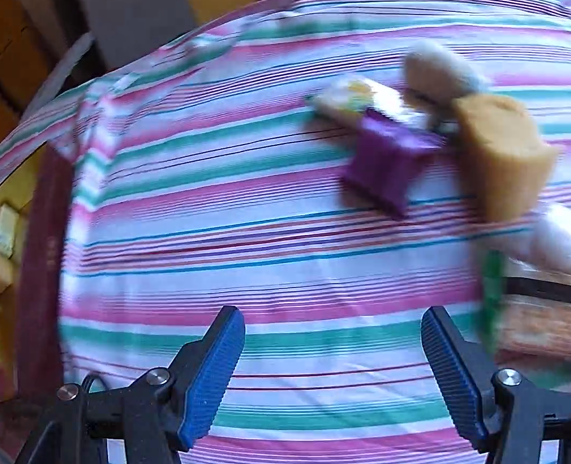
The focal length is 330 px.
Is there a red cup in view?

Nope.

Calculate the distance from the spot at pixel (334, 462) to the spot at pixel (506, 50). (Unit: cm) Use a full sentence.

In the real scene, the spot at pixel (334, 462) and the spot at pixel (506, 50) are separated by 38.2cm, point to point.

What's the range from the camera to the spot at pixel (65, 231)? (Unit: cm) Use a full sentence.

Looking through the camera, the spot at pixel (65, 231) is about 27.9cm away.

